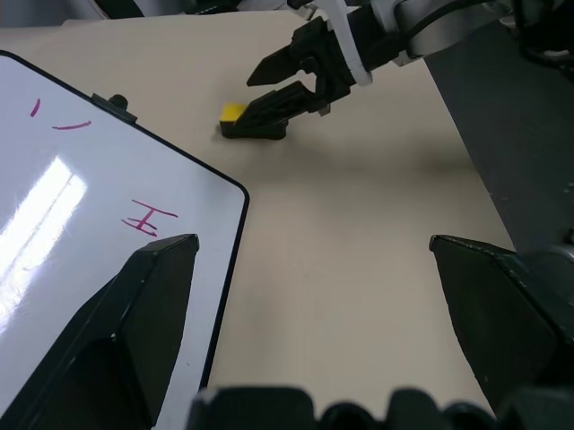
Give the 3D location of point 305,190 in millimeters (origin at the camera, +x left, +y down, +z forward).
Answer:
(-16, -23, 309)

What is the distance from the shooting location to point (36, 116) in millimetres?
225

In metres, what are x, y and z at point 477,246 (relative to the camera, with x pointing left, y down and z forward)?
(-0.044, 0.007, 0.082)

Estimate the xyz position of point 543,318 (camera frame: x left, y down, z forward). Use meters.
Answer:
(-0.045, 0.018, 0.061)

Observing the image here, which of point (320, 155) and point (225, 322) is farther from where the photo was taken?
point (320, 155)

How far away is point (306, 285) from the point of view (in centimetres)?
24.9

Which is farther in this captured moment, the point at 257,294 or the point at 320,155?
the point at 320,155

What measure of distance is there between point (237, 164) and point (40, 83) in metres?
0.161

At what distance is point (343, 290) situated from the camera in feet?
0.803

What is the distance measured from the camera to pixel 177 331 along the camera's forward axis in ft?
0.277

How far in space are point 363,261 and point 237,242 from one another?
0.096 meters

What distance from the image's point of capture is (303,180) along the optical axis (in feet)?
1.039

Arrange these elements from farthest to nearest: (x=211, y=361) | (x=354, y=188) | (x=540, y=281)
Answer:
(x=354, y=188) > (x=211, y=361) > (x=540, y=281)

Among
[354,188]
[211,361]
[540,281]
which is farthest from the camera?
[354,188]

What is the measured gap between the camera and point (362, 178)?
1.025 feet

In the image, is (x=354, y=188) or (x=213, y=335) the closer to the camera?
(x=213, y=335)

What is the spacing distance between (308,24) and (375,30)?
5.5 cm

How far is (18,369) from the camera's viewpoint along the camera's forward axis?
0.156m

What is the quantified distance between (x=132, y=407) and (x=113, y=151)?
217 millimetres

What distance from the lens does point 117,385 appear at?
63 mm

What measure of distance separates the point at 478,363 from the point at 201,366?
168 millimetres

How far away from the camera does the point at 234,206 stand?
0.288m

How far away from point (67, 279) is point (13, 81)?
0.143 metres
